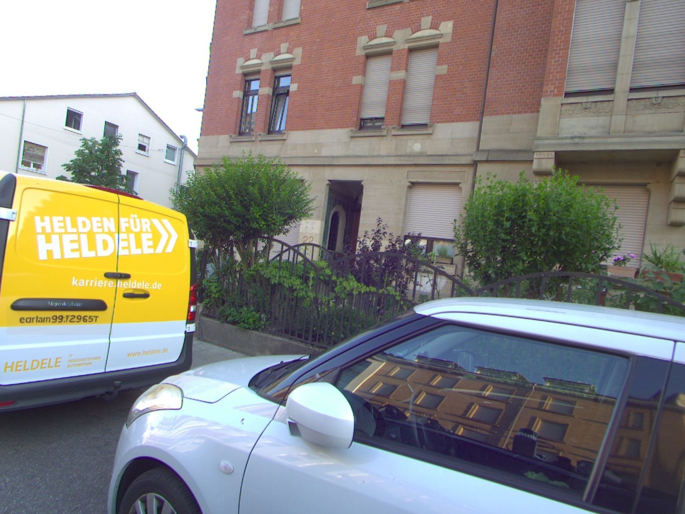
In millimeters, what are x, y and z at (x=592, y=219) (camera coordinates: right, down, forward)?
(2597, -367, 4454)

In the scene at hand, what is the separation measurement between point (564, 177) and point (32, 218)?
4.78 metres

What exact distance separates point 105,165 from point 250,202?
24.7 metres

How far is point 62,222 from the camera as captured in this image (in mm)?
2967

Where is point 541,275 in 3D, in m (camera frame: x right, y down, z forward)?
(2.04, 0.18, 4.37)

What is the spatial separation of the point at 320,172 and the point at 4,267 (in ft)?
35.4

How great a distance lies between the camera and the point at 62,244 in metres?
2.94

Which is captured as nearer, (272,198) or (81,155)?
(272,198)

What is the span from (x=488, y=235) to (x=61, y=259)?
3877 millimetres

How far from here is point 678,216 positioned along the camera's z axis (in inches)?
322

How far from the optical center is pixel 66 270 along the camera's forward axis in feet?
9.66

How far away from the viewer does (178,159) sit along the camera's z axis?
119 ft

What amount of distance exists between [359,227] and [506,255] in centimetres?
1004

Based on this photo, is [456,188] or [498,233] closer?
[498,233]

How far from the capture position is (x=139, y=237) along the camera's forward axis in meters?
3.47

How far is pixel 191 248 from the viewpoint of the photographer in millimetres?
3933

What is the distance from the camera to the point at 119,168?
87.6 ft

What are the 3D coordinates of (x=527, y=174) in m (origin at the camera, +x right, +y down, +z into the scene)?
(1.90, -0.82, 4.42)

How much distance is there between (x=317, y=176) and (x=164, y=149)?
1051 inches

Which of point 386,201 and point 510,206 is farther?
point 386,201

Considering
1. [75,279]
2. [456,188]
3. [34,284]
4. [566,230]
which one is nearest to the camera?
[34,284]

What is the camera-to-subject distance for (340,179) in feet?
41.4

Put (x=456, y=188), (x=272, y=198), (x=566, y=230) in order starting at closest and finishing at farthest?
(x=566, y=230), (x=272, y=198), (x=456, y=188)
